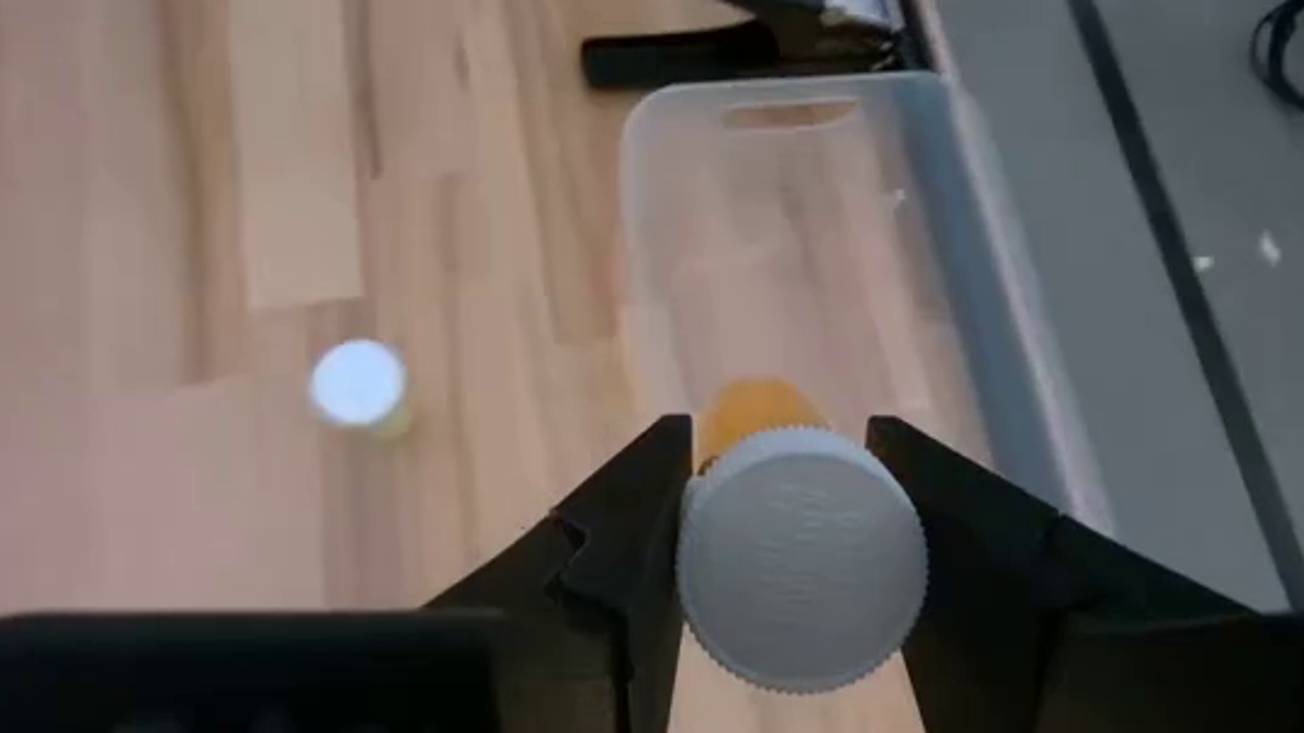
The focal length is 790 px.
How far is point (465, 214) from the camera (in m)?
0.327
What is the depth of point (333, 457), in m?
0.290
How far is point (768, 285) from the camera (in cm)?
34.8
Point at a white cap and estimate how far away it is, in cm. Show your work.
Location: (802, 557)
Opposite edges: (802, 428), (802, 692)
Apparent size = 692 − 428 = 264 px
True size ≈ 2.8 cm
Distance = focal length × true size ÷ apparent size = 790 × 2.8 ÷ 264 = 8.4 cm
